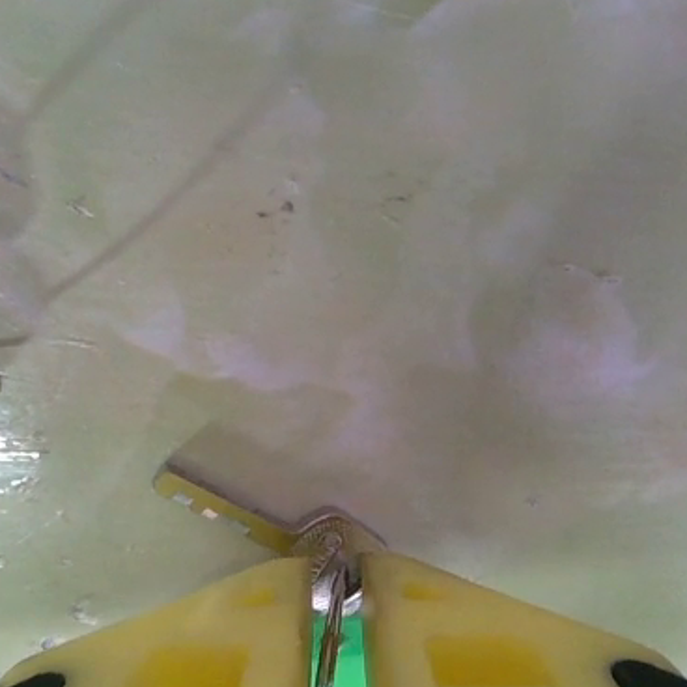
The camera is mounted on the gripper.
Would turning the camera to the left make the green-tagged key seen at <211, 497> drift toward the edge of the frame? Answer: no
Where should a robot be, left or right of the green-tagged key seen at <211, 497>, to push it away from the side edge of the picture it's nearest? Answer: left
